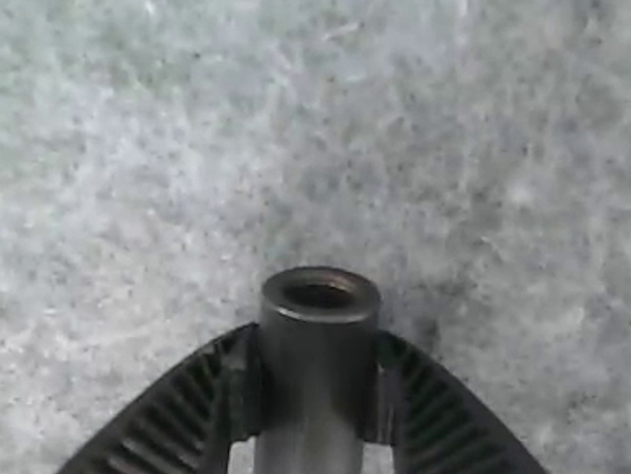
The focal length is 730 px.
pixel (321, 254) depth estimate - 12.4 centimeters
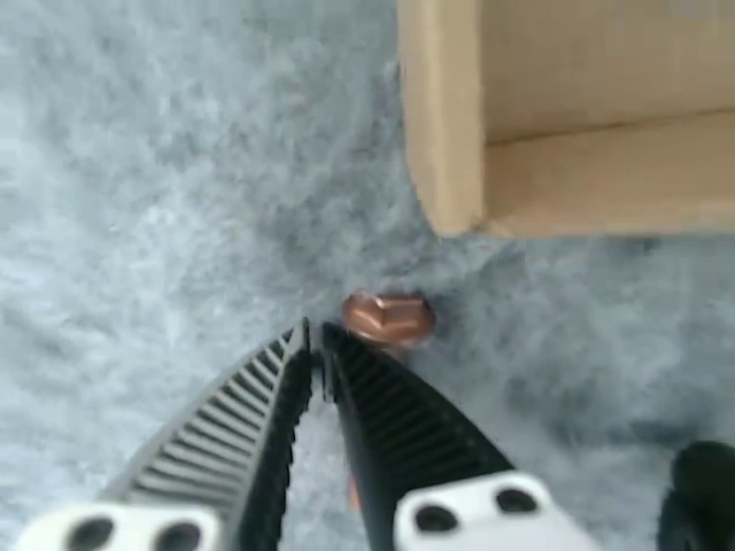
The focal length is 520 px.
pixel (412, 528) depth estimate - 7.0 centimeters
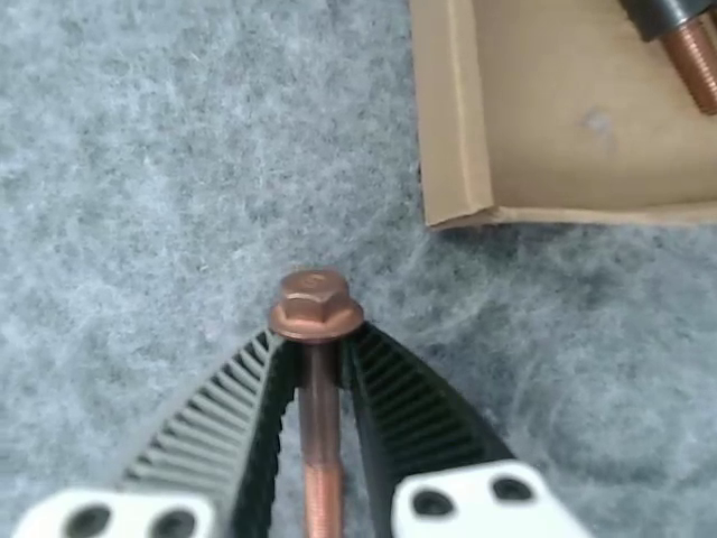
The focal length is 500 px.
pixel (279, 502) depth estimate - 14.1 centimeters
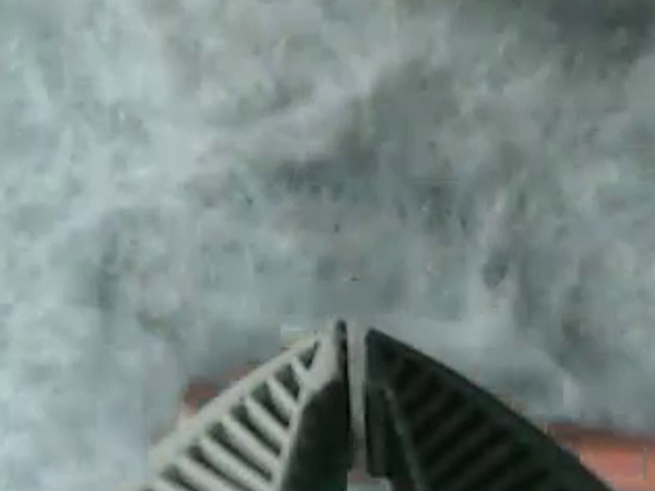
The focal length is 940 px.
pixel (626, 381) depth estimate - 13.6 centimeters
